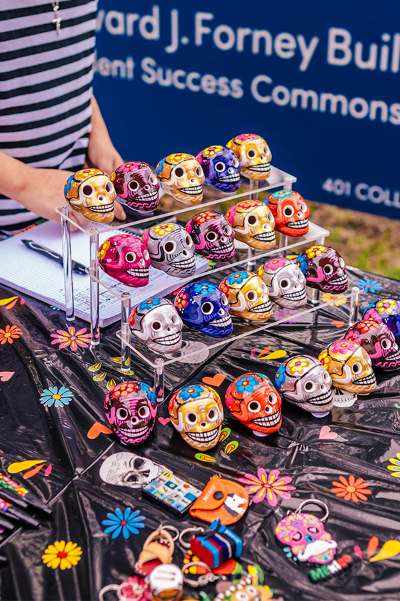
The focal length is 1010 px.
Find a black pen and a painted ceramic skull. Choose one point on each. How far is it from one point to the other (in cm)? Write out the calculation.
Black pen: at (53, 256), depth ~ 158.8 cm
Painted ceramic skull: at (197, 415), depth ~ 120.1 cm
Offset in the image plane ~ 30.8 cm
Depth offset = 158.8 - 120.1 = 38.7 cm
Straight-line distance = sqrt(offset in the image plane**2 + depth offset**2) = sqrt(30.8**2 + 38.7**2) = 49.5 cm
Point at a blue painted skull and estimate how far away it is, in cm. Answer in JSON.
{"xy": [205, 309], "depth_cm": 133.3}
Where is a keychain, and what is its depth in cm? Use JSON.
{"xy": [310, 541], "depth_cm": 108.7}
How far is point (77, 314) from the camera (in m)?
1.487
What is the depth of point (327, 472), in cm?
119.3
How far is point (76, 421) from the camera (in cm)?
126.6
